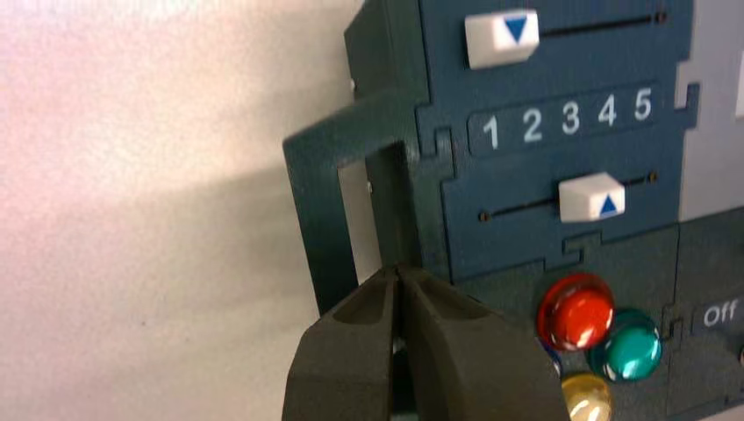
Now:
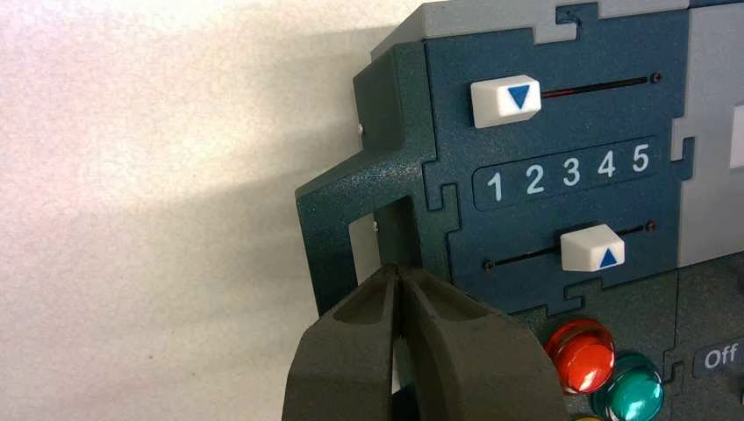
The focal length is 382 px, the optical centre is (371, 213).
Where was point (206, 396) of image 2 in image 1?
[209, 379]
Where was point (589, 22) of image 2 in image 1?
out of view
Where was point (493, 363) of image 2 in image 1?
on the gripper
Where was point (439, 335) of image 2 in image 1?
on the gripper
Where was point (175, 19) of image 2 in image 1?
out of view
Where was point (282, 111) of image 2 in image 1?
[272, 71]
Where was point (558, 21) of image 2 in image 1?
out of view
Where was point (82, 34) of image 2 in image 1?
out of view
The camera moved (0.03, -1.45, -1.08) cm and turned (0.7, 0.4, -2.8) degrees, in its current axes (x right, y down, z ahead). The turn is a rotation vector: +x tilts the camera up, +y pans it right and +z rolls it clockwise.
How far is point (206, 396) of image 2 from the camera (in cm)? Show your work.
In image 1: (209, 379)
Lens distortion: small
Corrected for the turn = (209, 379) rotated by (-0.7, -0.4, 2.8) degrees = (197, 377)
Disparity in y = 377 − 396 = -19 px
Pixels from centre = 377 − 213 = 164 px
Depth = (focal length × move down − pixels from centre × move ahead) / disparity = (382 × (-1.45) − 164 × (-1.08)) / (-19) = (-553.9 − (-177.12)) / (-19) = -376.78 / (-19) = 19.8 cm
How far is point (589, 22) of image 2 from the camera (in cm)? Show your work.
In image 1: out of view, so can't triangulate
Depth by eye ≈ 11.4 cm
